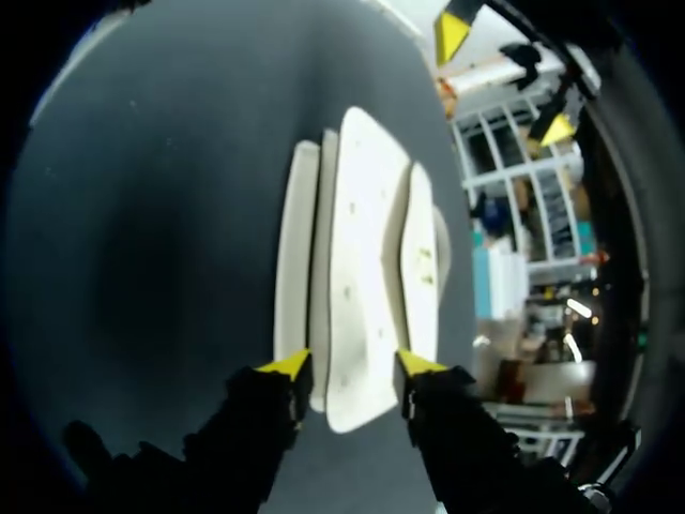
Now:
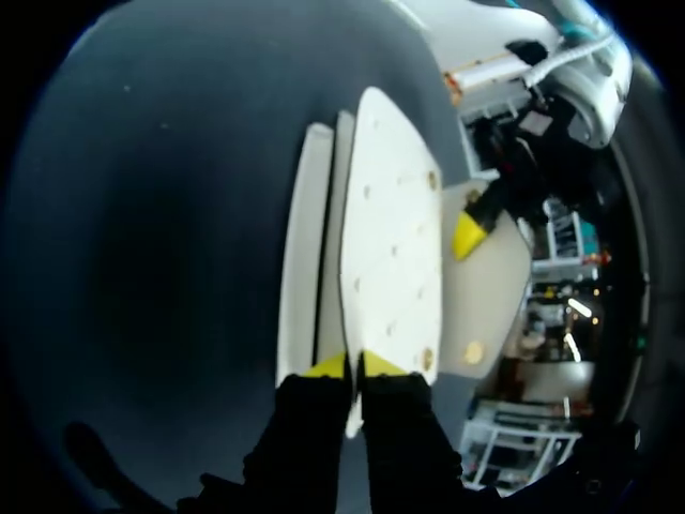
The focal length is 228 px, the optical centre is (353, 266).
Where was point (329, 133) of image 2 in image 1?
[315, 150]
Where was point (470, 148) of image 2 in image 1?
[465, 152]
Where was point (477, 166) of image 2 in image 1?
[473, 171]
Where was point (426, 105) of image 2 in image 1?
[415, 114]
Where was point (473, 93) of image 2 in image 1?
[468, 97]
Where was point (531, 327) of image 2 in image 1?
[530, 329]
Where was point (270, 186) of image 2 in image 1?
[263, 203]
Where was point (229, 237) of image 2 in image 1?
[227, 249]
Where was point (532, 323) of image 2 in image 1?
[531, 325]
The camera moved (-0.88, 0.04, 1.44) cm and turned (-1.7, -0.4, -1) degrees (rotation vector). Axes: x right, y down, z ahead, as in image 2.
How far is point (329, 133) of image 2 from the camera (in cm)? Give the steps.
Match in image 1: (315, 150)
Lens distortion: too large to triangulate
Depth ≈ 15.8 cm
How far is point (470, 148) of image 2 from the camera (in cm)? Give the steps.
Match in image 1: (465, 152)
Lens distortion: too large to triangulate
Depth ≈ 275.6 cm
